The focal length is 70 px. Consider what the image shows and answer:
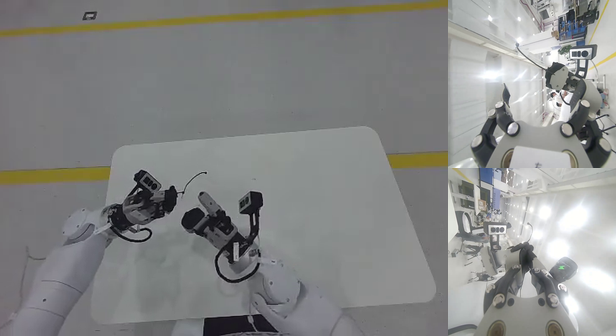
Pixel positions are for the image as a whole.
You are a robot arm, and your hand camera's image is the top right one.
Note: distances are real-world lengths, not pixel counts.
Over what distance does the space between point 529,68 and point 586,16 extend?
15.904 ft

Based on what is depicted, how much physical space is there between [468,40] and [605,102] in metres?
5.991

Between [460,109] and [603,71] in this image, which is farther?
[460,109]

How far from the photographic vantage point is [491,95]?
14.662 ft

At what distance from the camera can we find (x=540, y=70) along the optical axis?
771.6 cm

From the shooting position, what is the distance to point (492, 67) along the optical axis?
4707 millimetres

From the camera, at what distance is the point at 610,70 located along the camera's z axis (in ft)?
5.064

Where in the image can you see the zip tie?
(528,58)

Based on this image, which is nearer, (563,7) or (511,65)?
(563,7)

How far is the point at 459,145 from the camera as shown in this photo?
3.490 metres

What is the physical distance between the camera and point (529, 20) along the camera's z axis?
578.0cm

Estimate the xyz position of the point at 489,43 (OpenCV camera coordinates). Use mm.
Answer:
(-2133, -2110, 3793)

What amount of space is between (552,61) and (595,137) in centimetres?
762.2

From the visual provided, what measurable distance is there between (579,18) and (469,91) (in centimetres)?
598.8

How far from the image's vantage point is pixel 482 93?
430.8cm

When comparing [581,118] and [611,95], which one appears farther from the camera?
[611,95]

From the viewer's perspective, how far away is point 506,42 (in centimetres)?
472.8

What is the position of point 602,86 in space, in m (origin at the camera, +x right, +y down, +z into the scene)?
(2.238, 0.064, 1.989)
